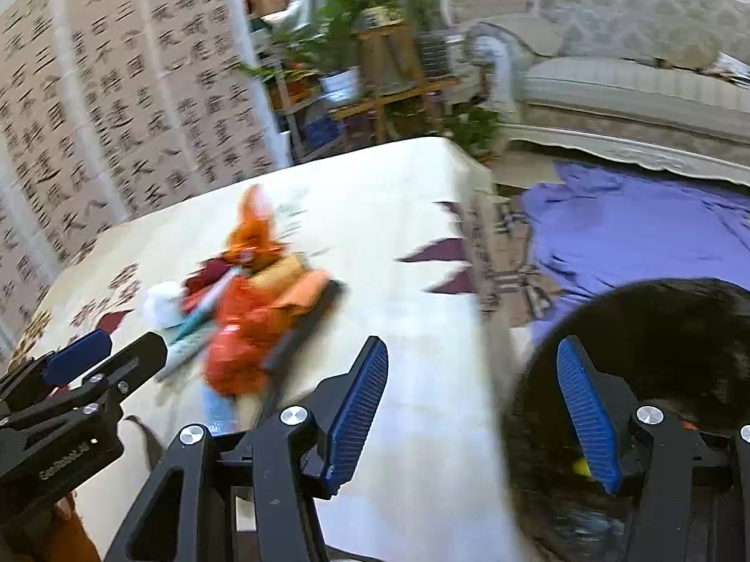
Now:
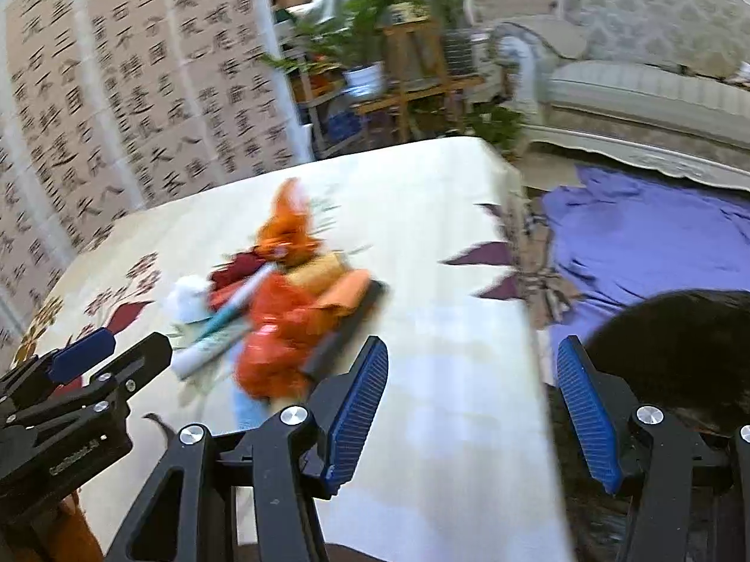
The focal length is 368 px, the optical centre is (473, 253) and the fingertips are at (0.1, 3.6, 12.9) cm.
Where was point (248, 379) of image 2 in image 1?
[215, 378]
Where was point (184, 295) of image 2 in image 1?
[159, 302]
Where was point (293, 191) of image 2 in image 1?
[257, 198]
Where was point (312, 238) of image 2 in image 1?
[276, 242]
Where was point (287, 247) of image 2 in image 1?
[252, 251]
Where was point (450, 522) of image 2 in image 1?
[395, 511]
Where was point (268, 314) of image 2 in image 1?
[232, 315]
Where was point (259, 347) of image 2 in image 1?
[223, 346]
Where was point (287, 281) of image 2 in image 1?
[250, 283]
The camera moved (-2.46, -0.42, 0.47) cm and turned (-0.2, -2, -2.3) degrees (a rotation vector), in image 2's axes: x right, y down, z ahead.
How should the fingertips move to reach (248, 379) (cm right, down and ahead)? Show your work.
Match in image 1: (215, 378)
Lens distortion: too large to triangulate
Estimated depth ~ 17.2 cm
Right of the camera ~ -12.8 cm
Down from the camera ~ 7.2 cm
Offset = (right, down, depth) - fingertips = (-12.8, 7.2, 17.2) - (0.1, 3.6, 12.9) = (-12.9, 3.6, 4.3) cm
Would the fingertips close on that exact spot? no
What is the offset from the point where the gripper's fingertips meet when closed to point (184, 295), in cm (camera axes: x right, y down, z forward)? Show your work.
Match in image 1: (159, 302)
Lens distortion: too large to triangulate
Estimated depth ~ 22.6 cm
Right of the camera ~ -23.2 cm
Down from the camera ~ 3.4 cm
Offset = (right, down, depth) - fingertips = (-23.2, 3.4, 22.6) - (0.1, 3.6, 12.9) = (-23.3, -0.2, 9.7) cm
Would the fingertips close on that exact spot? no
